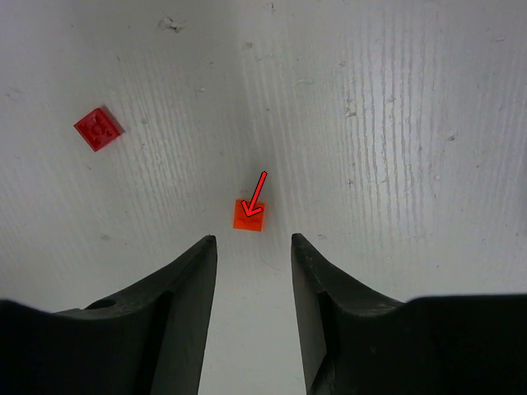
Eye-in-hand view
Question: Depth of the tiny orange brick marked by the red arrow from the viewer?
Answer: approximately 177 mm

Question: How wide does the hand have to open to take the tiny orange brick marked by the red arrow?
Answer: approximately 16 mm

